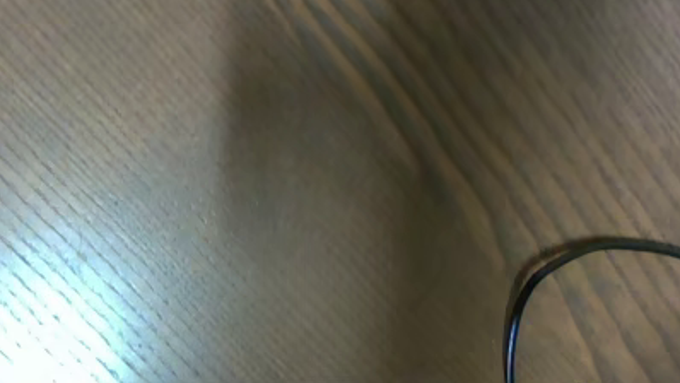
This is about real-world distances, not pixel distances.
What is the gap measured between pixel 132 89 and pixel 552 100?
0.607 ft

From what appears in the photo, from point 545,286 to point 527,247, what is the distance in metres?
0.022

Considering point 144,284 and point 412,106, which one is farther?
point 412,106

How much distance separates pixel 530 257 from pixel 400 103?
9.5cm

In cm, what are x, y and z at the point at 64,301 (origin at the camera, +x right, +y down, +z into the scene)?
(-11.4, 4.5, 21.7)

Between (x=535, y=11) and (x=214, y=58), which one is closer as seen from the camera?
(x=214, y=58)

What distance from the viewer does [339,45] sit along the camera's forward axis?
0.784ft

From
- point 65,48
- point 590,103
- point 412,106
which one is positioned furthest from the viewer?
point 590,103

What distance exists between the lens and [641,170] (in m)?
0.276

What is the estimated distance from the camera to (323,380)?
0.245 meters

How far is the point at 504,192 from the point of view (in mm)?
260

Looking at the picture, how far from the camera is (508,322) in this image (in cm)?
26.5

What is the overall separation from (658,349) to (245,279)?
209mm

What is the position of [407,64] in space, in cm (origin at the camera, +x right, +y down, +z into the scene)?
(2.8, -5.5, 24.6)

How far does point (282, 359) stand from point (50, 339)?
0.323ft

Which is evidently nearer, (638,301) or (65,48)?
(65,48)

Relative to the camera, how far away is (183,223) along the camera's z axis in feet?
0.746

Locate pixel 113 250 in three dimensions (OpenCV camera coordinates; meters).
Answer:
(-0.094, 0.024, 0.221)

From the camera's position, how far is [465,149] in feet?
0.836

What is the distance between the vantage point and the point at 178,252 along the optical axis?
8.95 inches

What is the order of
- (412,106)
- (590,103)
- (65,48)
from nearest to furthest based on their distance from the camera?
(65,48) < (412,106) < (590,103)

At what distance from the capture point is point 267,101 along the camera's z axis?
233 millimetres

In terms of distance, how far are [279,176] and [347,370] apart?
0.302 feet
